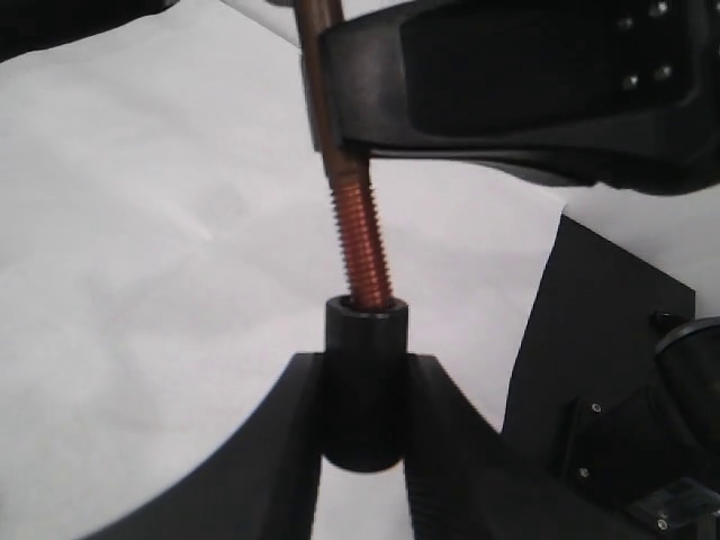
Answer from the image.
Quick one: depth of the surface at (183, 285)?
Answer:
The camera is 46 centimetres from the surface at (183, 285).
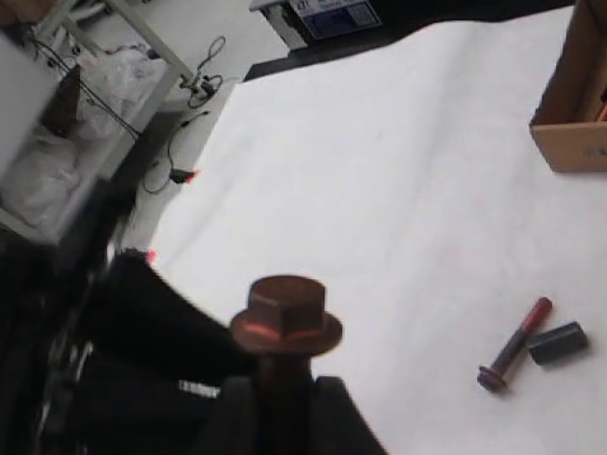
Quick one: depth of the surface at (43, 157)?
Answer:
The camera is 250 centimetres from the surface at (43, 157).
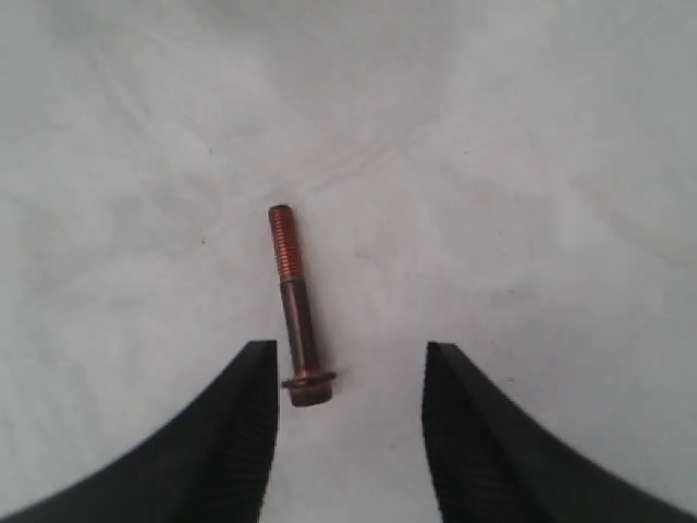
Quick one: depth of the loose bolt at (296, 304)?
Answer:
The camera is 19 centimetres from the loose bolt at (296, 304).
